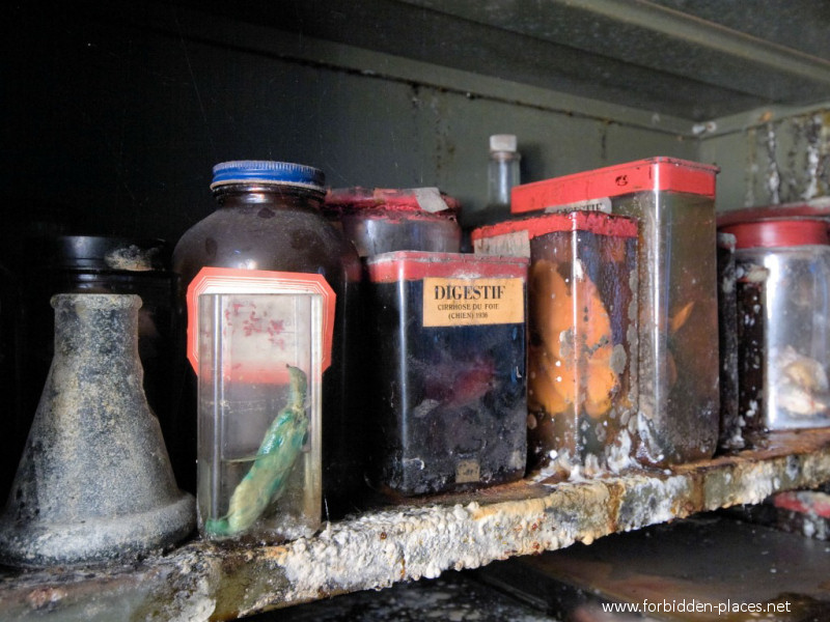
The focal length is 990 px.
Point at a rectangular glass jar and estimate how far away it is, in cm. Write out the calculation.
Location: (661, 292)
Edge pixels: (632, 162), (700, 458)
Apparent span = √((700 − 632)² + (458 − 162)²) = 304 px
Real span ≈ 21.8 cm
Depth = focal length × real span / apparent span = 990 × 21.8 / 304 = 71.0 cm
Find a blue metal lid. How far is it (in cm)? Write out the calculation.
Location: (268, 173)
Edge pixels: (214, 171), (325, 177)
Apparent span = √((325 − 214)² + (177 − 171)²) = 111 px
Real span ≈ 6.6 cm
Depth = focal length × real span / apparent span = 990 × 6.6 / 111 = 58.9 cm
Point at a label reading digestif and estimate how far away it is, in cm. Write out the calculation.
Location: (472, 302)
Edge pixels: (423, 303), (523, 301)
Apparent span = √((523 − 423)² + (303 − 301)²) = 100 px
Real span ≈ 6.3 cm
Depth = focal length × real span / apparent span = 990 × 6.3 / 100 = 62.4 cm
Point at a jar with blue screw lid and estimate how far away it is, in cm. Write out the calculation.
Location: (267, 354)
Edge pixels: (264, 161), (273, 537)
Apparent span = √((273 − 264)² + (537 − 161)²) = 376 px
Real span ≈ 20.8 cm
Depth = focal length × real span / apparent span = 990 × 20.8 / 376 = 54.8 cm
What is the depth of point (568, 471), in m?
0.674
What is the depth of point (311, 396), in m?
0.547
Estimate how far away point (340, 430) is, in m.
0.610
